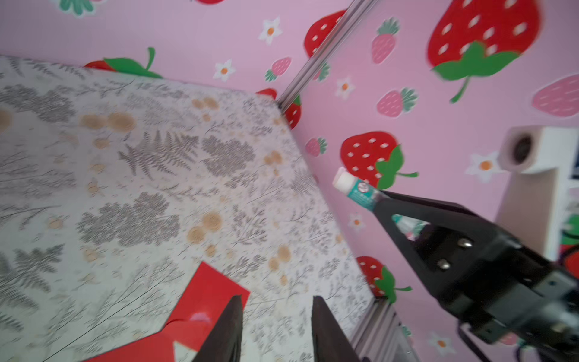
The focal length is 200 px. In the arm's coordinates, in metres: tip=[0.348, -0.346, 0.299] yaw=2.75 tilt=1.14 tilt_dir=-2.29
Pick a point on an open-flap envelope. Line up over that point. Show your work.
Open-flap envelope: at (210, 290)
Spot straight below the gripper: (171, 317)
Offset right in the image ≈ 0.048 m
Offset up in the image ≈ 0.036 m
Image right, in the arm's axes = (cos(yaw), sin(yaw)) = (cos(2.75), sin(2.75)) = (-0.924, 0.382)
Image up, in the arm's axes = (-sin(yaw), cos(yaw)) = (-0.382, -0.924)
Move = offset right * image right + offset up * image up = 0.048 * (-0.924, 0.382) + 0.036 * (-0.382, -0.924) = (-0.058, -0.015) m
Target = tip + move = (0.348, -0.346) + (-0.058, -0.015) = (0.290, -0.361) m
Length of the move = sqrt((-0.058)^2 + (-0.015)^2) = 0.060 m
Lined up already (within 0.02 m)? 0.060 >= 0.02, so no
